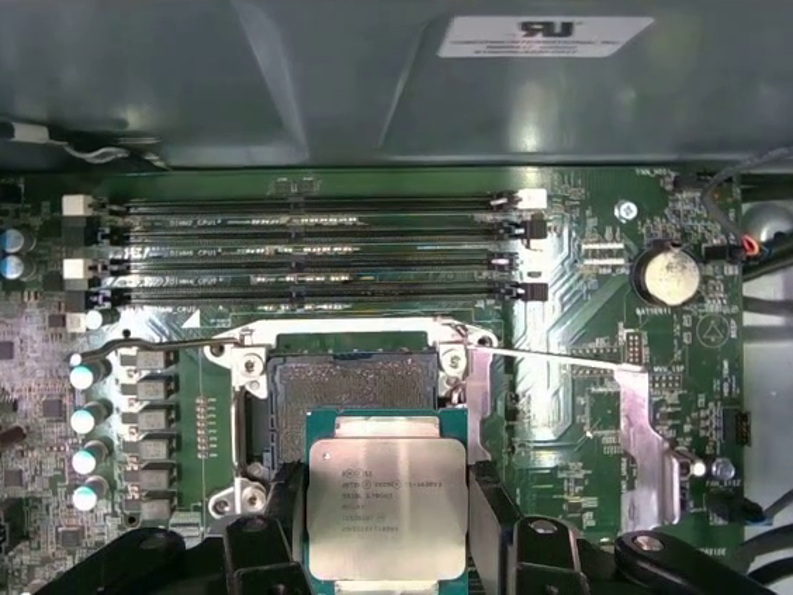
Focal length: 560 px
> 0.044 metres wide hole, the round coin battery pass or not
yes
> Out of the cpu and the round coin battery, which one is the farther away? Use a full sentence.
Comparing the round coin battery and the cpu, the more distant object is the round coin battery.
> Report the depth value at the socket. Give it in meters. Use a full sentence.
Measured from the camera, the socket is 0.194 metres away.
